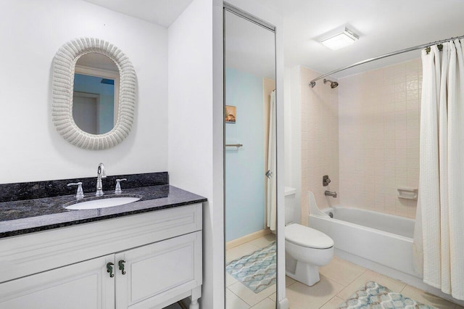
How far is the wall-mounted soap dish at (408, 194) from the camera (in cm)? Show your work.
Edges: (397, 191), (417, 193)
True size ≈ 25.6 cm
Size in the image = sqrt((417 - 397)^2 + (193 - 191)^2) = 20 px
Focal length ≈ 220 px
Depth = focal length * true size / size in the image = 220 * 25.6 / 20 = 281.6 cm
